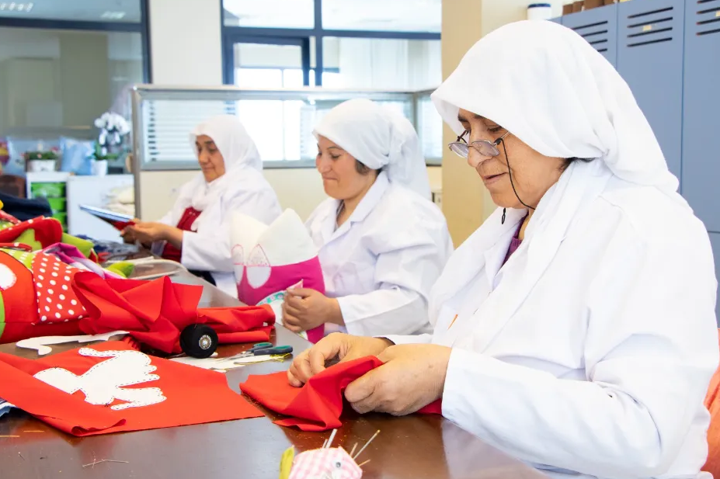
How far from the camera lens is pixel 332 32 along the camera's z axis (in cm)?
865

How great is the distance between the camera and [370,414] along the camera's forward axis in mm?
1074

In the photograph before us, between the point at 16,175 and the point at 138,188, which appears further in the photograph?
the point at 16,175

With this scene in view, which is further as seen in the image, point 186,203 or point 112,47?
point 112,47

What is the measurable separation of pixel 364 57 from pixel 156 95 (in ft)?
15.2

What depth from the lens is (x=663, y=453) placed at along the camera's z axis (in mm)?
1048

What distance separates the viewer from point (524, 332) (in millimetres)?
1222

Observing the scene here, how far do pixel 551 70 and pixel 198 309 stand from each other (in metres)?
0.82

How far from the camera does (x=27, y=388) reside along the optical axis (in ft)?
3.47

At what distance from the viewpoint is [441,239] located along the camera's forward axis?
8.26 ft

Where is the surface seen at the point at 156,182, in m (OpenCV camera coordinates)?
(-1.32, -0.37, 4.83)

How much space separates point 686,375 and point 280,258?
1.34 meters

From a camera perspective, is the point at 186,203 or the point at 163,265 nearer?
the point at 163,265

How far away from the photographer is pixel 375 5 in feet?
29.1

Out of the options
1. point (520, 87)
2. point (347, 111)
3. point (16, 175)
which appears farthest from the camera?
point (16, 175)

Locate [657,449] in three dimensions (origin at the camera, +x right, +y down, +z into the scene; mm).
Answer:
(418, 296, 1047)

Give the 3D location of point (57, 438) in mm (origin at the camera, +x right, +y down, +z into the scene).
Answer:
(-398, 262, 979)

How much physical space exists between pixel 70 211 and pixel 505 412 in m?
6.93

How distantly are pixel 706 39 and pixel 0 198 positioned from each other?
2.91 metres

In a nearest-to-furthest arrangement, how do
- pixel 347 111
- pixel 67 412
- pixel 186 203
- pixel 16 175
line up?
1. pixel 67 412
2. pixel 347 111
3. pixel 186 203
4. pixel 16 175

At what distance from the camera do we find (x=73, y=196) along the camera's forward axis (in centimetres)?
723

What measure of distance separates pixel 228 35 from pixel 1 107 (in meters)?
2.46

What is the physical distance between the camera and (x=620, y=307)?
3.63 ft
